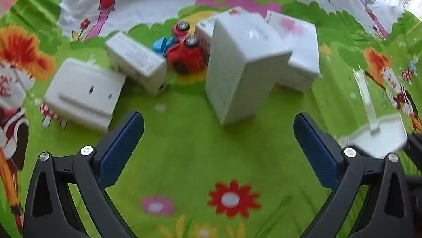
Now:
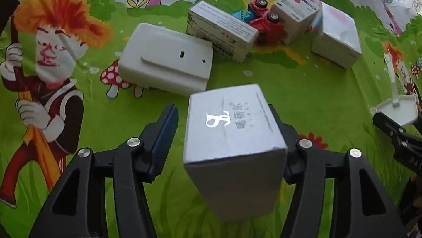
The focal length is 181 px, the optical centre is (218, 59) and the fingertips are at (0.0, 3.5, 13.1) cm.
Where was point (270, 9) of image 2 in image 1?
[193, 32]
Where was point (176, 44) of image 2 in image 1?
[89, 79]
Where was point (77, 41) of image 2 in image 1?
[27, 74]
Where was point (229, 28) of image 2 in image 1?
[135, 60]
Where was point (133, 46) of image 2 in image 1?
[56, 82]
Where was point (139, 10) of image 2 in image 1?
[79, 43]
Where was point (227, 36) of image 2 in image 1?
[133, 68]
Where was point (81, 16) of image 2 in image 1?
[32, 51]
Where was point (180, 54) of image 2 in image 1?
[90, 89]
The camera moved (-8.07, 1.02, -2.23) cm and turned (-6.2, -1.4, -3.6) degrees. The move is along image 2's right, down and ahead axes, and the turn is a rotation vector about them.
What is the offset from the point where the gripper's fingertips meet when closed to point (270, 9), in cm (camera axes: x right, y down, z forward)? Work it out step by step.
In image 1: (193, 32)
Lens distortion: small
With the camera's turn undone = (193, 32) rotated by (6.2, 1.4, 3.6) degrees = (199, 10)
Shift in x = 199 - 270 = -71 px
Pixels from centre = 199 - 218 = -19 px
Depth = (focal length × move right - pixels from centre × move ahead) / shift = (181 × (-8.07) - (-19) × (-2.23)) / (-71) = (-1460.67 - 42.37) / (-71) = -1503.04 / (-71) = 21.2 cm
Right of the camera ≈ 6.4 cm
Down from the camera ≈ -6.2 cm
Offset = (right, down, depth) - fingertips = (6.4, -6.2, 21.2) - (0.0, 3.5, 13.1) = (6.4, -9.7, 8.1) cm
Between the fingers? no
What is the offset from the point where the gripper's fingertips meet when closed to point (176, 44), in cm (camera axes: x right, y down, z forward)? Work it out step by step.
In image 1: (89, 79)
Lens distortion: too large to triangulate
Depth by eye ≈ 16.5 cm
Right of the camera = (x - centre x) × depth / focal length = (176 - 218) × 16.5 / 181 = -3.8 cm
Down from the camera = (y - centre y) × depth / focal length = (44 - 59) × 16.5 / 181 = -1.4 cm
Offset = (right, down, depth) - fingertips = (-3.8, -1.4, 16.5) - (0.0, 3.5, 13.1) = (-3.8, -4.9, 3.4) cm
Between the fingers? no
